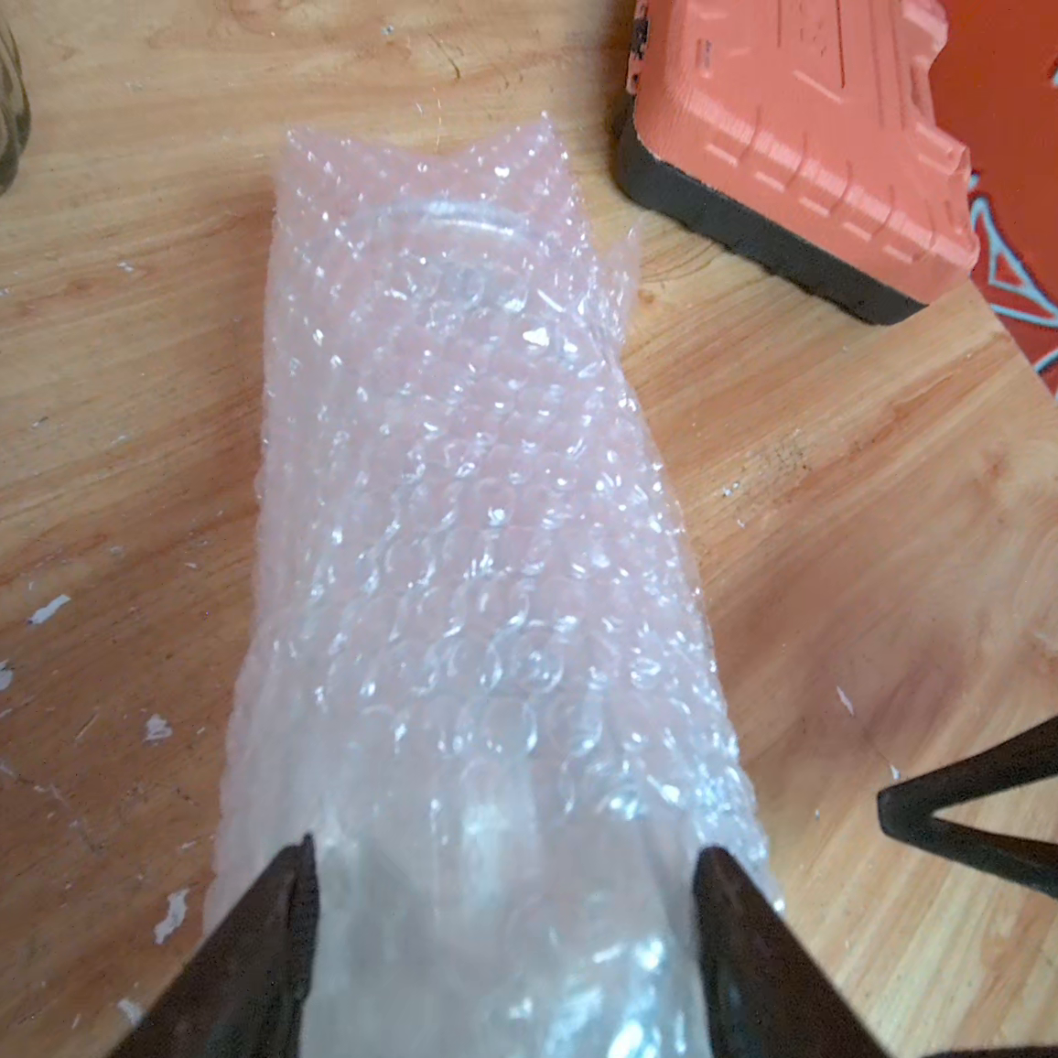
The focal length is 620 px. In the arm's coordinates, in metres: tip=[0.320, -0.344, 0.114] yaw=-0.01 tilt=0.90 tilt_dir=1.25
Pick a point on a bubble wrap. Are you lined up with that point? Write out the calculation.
Bubble wrap: at (482, 722)
Where the gripper would land, going straight down: (391, 838)
Gap right in the picture ≈ -0.001 m
Gap up in the picture ≈ 0.023 m
Picture right, in the arm's axes = (cos(yaw), sin(yaw)) = (cos(-0.01), sin(-0.01)) = (1.000, -0.010)
Picture up, in the arm's axes = (-sin(yaw), cos(yaw)) = (0.010, 1.000)
Move = gap right * picture right + gap up * picture up = -0.001 * (1.000, -0.010) + 0.023 * (0.010, 1.000) = (-0.001, 0.023) m
New position = tip + move = (0.320, -0.344) + (-0.001, 0.023) = (0.319, -0.321) m
Distance to move = sqrt((-0.001)^2 + 0.023^2) = 0.023 m
Lined up (within 0.02 m)? 0.023 >= 0.02, so no
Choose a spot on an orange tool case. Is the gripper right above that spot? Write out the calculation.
Orange tool case: at (787, 146)
Where the gripper would land, going straight down: (391, 838)
Gap right in the picture ≈ 0.144 m
Gap up in the picture ≈ 0.254 m
Picture right, in the arm's axes = (cos(yaw), sin(yaw)) = (cos(-0.01), sin(-0.01)) = (1.000, -0.010)
Picture up, in the arm's axes = (-sin(yaw), cos(yaw)) = (0.010, 1.000)
Move = gap right * picture right + gap up * picture up = 0.144 * (1.000, -0.010) + 0.254 * (0.010, 1.000) = (0.147, 0.253) m
New position = tip + move = (0.320, -0.344) + (0.147, 0.253) = (0.467, -0.091) m
Distance to move = sqrt(0.147^2 + 0.253^2) = 0.293 m
Lined up (within 0.02 m)? 0.293 >= 0.02, so no
